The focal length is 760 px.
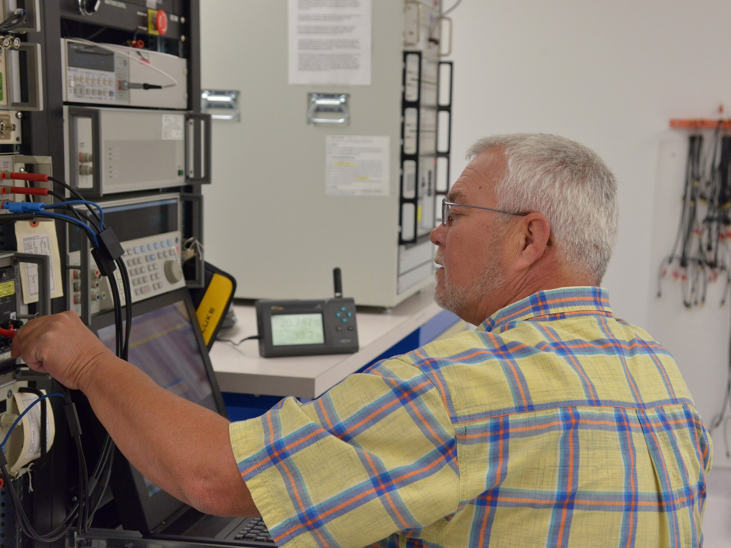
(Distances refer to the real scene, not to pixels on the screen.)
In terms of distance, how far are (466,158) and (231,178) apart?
133 cm

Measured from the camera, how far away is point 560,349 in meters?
1.00

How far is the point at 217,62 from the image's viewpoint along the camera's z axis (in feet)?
8.15

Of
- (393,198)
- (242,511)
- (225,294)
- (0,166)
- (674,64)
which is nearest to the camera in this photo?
(242,511)

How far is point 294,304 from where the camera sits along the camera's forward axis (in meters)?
2.05

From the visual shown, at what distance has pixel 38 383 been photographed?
121cm

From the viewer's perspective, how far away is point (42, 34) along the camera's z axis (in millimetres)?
1168

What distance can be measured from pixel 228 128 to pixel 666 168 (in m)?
2.52

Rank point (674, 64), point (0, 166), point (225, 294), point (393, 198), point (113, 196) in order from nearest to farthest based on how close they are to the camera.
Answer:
point (0, 166) → point (113, 196) → point (225, 294) → point (393, 198) → point (674, 64)

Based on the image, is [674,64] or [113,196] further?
[674,64]

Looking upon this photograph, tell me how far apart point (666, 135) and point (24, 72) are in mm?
3547

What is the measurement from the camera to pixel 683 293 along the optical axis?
13.2 feet

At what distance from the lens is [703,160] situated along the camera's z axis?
3937 mm

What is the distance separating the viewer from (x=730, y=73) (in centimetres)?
388

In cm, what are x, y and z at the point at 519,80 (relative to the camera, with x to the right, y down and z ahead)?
(83, -105, 410)

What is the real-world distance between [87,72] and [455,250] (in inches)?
27.4

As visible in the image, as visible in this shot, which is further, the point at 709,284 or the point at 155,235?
the point at 709,284

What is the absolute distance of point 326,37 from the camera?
2.39m

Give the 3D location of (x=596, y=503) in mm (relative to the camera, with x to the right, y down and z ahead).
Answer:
(286, 285, 937)

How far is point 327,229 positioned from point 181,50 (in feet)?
3.15

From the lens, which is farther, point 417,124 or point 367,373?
point 417,124

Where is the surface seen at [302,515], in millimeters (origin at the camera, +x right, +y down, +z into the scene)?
(-75, 285, 892)

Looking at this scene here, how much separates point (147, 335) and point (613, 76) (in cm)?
325
